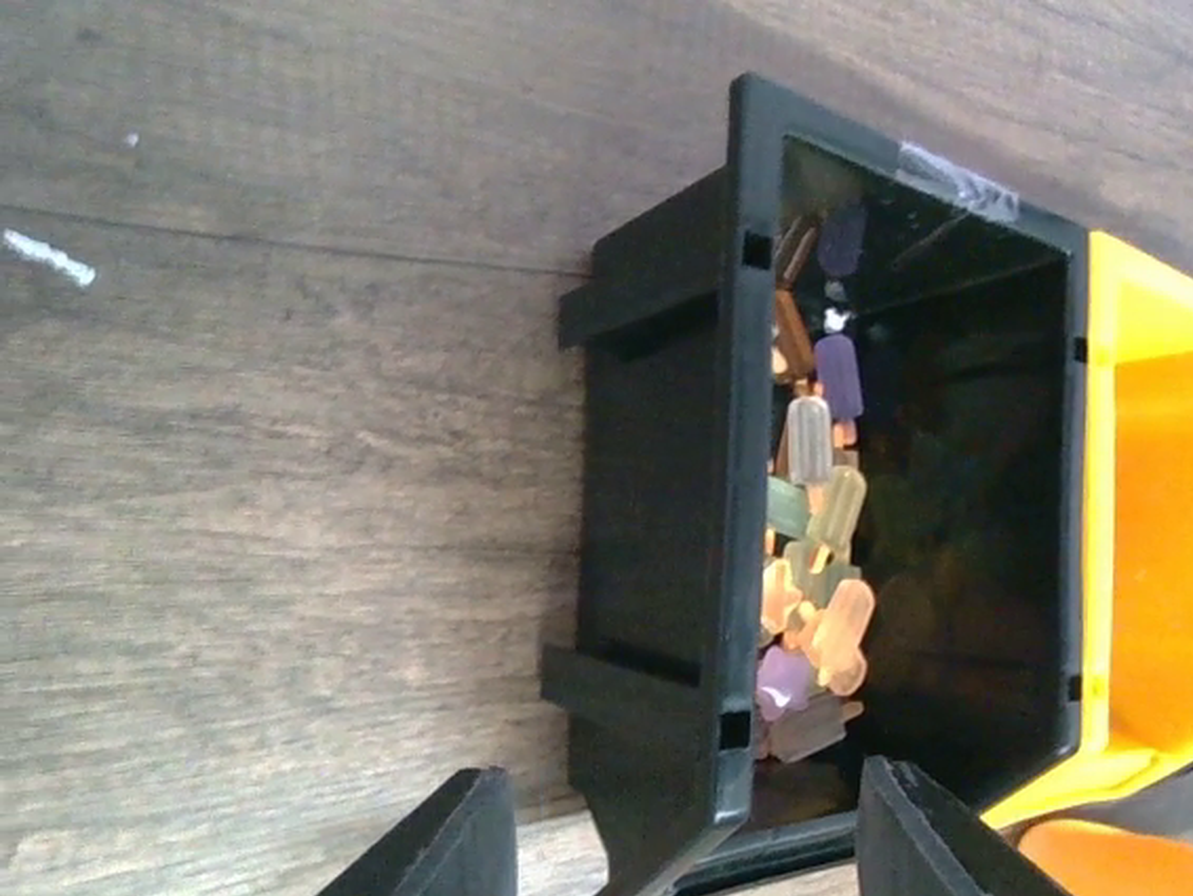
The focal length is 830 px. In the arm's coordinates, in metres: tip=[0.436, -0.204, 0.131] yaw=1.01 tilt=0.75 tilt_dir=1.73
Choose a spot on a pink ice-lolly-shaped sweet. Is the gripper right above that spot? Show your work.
Pink ice-lolly-shaped sweet: pixel (785, 675)
Spot straight below the gripper: (395, 680)
Offset right in the image ≈ 0.111 m
Offset up in the image ≈ -0.009 m
Image right, in the arm's axes = (cos(yaw), sin(yaw)) = (cos(1.01), sin(1.01)) = (0.532, 0.847)
Image up, in the arm's axes = (-sin(yaw), cos(yaw)) = (-0.847, 0.532)
Move = offset right · image right + offset up · image up = 0.111 · (0.532, 0.847) + (-0.009) · (-0.847, 0.532) = (0.067, 0.089) m
Target = tip + move = (0.436, -0.204) + (0.067, 0.089) = (0.503, -0.115) m
Length of the move = √(0.067² + 0.089²) = 0.111 m
Lined up (within 0.02 m)? 0.111 ≥ 0.02, so no
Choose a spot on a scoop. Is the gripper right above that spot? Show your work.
Scoop: pixel (1160, 880)
Spot straight below the gripper: (395, 680)
Offset right in the image ≈ 0.283 m
Offset up in the image ≈ -0.105 m
Image right, in the arm's axes = (cos(yaw), sin(yaw)) = (cos(1.01), sin(1.01)) = (0.532, 0.847)
Image up, in the arm's axes = (-sin(yaw), cos(yaw)) = (-0.847, 0.532)
Move = offset right · image right + offset up · image up = 0.283 · (0.532, 0.847) + (-0.105) · (-0.847, 0.532) = (0.239, 0.184) m
Target = tip + move = (0.436, -0.204) + (0.239, 0.184) = (0.675, -0.020) m
Length of the move = √(0.239² + 0.184²) = 0.302 m
Lined up (within 0.02 m)? 0.302 ≥ 0.02, so no
